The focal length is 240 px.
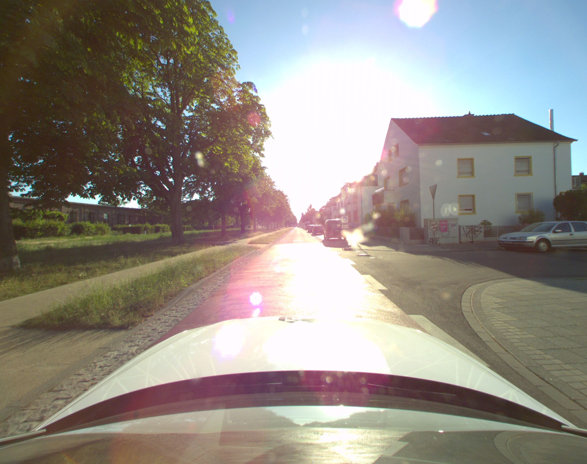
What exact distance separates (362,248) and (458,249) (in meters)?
4.97

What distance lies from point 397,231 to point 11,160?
1852cm

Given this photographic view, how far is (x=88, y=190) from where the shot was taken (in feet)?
36.3

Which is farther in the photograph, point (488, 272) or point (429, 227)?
point (429, 227)

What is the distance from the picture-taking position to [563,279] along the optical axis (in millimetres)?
6426

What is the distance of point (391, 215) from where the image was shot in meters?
21.0

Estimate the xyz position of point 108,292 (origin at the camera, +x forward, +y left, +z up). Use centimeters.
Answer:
(471, 355, -114)

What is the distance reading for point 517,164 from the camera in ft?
62.5

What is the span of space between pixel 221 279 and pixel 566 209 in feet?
75.8

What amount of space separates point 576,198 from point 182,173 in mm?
27215

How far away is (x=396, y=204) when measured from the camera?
2393 centimetres

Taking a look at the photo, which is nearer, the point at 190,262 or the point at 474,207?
the point at 190,262

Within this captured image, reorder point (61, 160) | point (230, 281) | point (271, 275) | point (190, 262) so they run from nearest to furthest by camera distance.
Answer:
point (230, 281) < point (271, 275) < point (190, 262) < point (61, 160)

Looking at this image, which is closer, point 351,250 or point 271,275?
point 271,275

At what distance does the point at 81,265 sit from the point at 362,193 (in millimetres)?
35484

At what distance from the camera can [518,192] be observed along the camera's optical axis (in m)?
18.9

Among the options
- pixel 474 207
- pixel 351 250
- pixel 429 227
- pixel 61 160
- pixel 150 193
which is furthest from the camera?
pixel 474 207

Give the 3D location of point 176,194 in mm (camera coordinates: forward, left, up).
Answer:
(16318, 7924, 2519)

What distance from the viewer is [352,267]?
8.24 metres

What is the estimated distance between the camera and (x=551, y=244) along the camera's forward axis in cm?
1103

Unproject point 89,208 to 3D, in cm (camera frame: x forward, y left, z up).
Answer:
(5384, 4530, 510)

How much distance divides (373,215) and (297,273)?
57.6ft

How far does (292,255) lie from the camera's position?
11440mm
